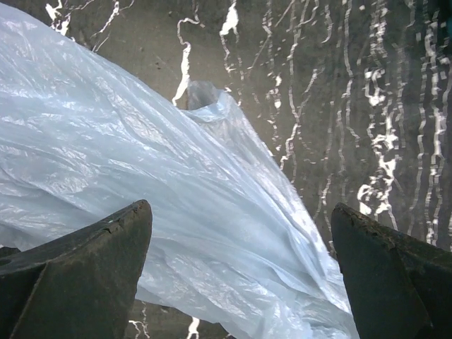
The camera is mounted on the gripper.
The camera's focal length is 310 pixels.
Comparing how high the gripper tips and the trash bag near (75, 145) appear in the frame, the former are lower.
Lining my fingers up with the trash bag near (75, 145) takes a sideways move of 11.0 cm to the left.
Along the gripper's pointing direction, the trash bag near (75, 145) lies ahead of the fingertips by 5.9 cm.
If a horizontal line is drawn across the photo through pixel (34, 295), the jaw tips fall above it.
